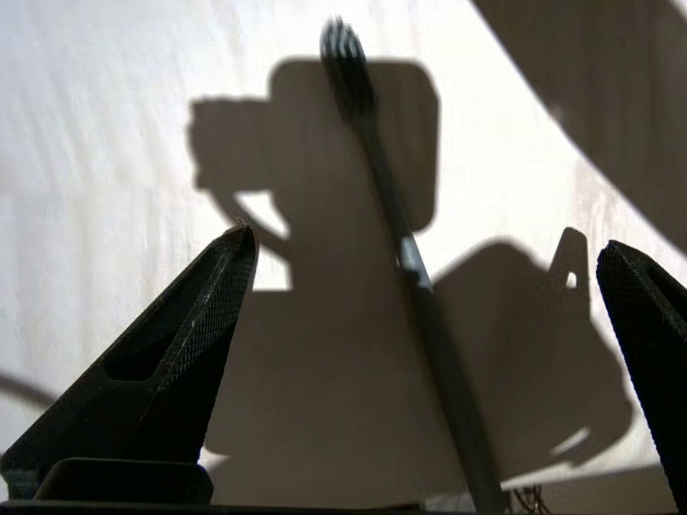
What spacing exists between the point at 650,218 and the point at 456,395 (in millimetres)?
80

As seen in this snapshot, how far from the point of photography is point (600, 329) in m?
0.14

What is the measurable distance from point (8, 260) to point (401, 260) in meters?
0.11

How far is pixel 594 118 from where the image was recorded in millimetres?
123

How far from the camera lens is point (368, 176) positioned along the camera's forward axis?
0.425ft

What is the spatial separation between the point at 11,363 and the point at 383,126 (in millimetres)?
135

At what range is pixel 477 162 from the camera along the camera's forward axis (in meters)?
0.13

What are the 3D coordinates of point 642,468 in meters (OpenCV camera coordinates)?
(0.108, 0.076, 0.155)

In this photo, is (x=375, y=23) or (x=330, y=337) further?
(x=330, y=337)

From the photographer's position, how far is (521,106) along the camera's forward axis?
12.3 centimetres

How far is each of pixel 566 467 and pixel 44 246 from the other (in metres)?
0.18

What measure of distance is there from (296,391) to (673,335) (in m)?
0.10

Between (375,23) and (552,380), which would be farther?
(552,380)

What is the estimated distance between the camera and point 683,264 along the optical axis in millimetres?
134

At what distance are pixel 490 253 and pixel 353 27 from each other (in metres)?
0.07

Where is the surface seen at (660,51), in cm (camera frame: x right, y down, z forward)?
(8.7, -5.7, 11.9)

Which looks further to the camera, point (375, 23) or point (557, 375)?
point (557, 375)

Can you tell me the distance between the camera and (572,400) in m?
0.15

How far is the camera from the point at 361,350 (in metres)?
0.14

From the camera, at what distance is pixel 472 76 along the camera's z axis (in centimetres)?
12.1

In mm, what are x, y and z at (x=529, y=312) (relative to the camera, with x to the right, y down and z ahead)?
(58, 17, 138)
